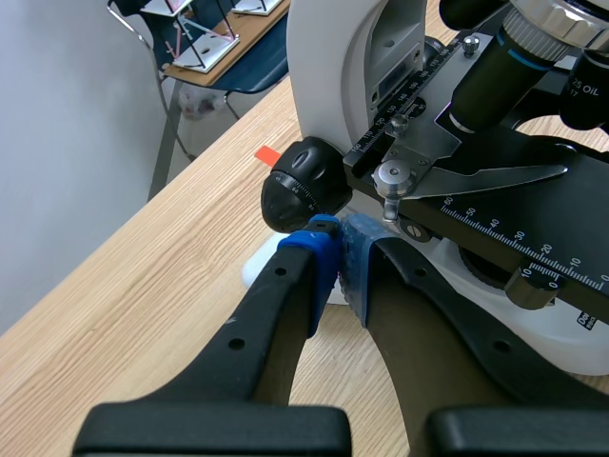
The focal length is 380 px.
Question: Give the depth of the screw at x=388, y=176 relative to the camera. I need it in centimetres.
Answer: 15.5 centimetres

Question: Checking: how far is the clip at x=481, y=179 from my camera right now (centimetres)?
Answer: 15.3 centimetres

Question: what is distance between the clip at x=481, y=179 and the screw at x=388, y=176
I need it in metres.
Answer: 0.038 metres

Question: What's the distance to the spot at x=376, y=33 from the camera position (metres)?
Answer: 0.184 metres

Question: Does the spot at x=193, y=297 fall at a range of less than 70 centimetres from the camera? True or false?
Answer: true

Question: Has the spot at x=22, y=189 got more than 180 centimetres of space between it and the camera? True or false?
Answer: false

